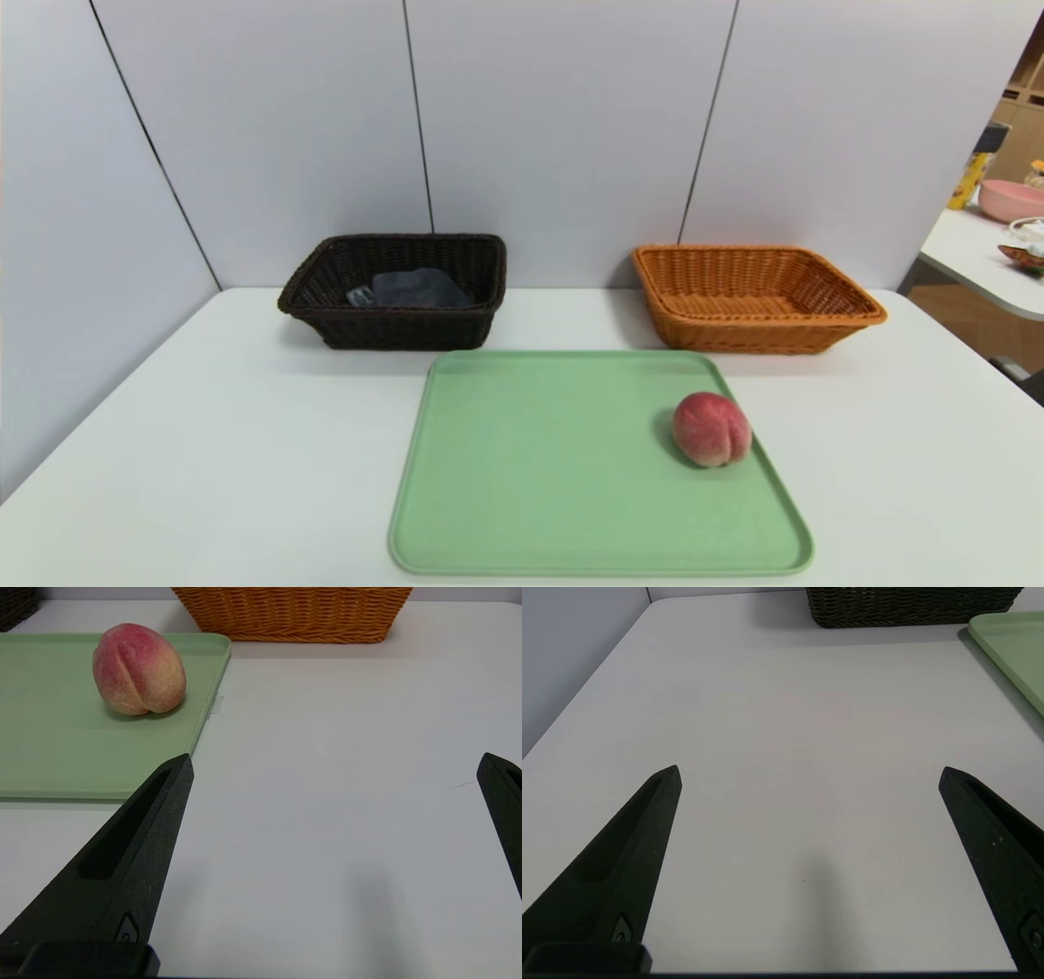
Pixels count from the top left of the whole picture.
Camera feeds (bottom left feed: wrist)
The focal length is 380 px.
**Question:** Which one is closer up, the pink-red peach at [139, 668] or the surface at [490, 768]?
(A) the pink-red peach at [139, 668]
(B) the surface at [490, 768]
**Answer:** B

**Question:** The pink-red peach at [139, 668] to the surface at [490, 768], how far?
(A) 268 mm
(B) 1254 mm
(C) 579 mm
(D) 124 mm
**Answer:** A

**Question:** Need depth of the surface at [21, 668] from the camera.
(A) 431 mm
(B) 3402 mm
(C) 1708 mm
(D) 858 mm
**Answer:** A

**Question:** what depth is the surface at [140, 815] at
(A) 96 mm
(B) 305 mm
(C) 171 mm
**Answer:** A

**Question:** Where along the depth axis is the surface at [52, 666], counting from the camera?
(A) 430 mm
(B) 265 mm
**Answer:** A

